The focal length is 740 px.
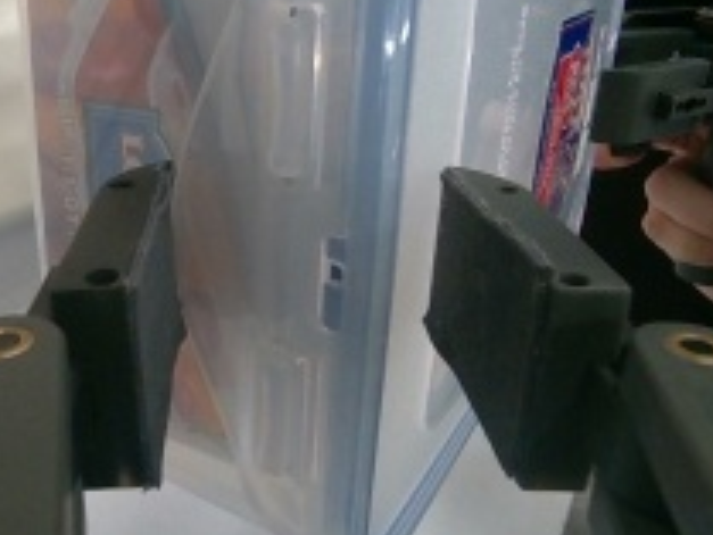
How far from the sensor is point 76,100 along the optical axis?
0.14 m

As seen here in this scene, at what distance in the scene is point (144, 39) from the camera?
0.415 ft

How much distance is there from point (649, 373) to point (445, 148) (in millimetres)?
91

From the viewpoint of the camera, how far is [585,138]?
0.808ft

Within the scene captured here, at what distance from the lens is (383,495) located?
0.525 feet

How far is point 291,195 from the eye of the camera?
0.380ft

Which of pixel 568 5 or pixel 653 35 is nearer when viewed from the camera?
pixel 568 5

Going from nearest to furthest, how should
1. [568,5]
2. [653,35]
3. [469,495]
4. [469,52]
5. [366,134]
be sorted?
[366,134]
[469,52]
[568,5]
[653,35]
[469,495]

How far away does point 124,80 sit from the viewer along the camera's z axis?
0.13 m

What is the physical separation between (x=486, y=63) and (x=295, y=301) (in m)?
0.08

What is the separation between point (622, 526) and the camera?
3.14 inches

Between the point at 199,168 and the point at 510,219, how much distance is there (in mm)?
56

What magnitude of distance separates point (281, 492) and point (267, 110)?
7.4 centimetres

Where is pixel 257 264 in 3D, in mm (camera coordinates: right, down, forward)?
(-17, -1, 126)

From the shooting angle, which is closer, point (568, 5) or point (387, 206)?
point (387, 206)

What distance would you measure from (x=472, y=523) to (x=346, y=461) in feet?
0.95

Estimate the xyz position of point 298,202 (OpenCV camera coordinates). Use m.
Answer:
(-0.009, -0.010, 0.116)

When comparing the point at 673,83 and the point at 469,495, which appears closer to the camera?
the point at 673,83

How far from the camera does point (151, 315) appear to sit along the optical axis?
8.9 centimetres

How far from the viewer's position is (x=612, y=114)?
0.23 meters

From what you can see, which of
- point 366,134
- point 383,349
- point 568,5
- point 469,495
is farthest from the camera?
point 469,495

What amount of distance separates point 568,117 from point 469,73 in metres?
0.08

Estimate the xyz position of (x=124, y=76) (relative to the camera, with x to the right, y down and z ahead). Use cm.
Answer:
(-4.3, -3.6, 13.2)
